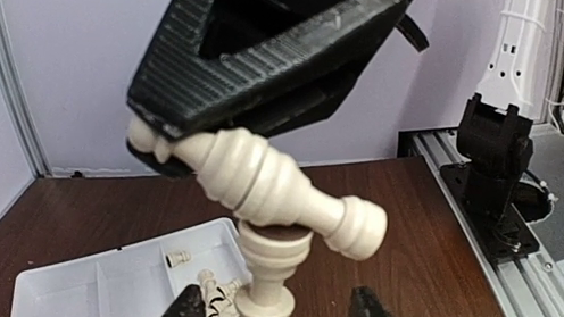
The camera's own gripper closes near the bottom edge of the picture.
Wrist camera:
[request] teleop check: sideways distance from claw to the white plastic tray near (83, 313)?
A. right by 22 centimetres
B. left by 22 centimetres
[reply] B. left by 22 centimetres
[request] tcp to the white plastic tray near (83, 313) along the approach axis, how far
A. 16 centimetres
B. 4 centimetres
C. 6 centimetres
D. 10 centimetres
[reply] A. 16 centimetres
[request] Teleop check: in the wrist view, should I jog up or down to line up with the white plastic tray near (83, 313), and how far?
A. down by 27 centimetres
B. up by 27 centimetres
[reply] A. down by 27 centimetres
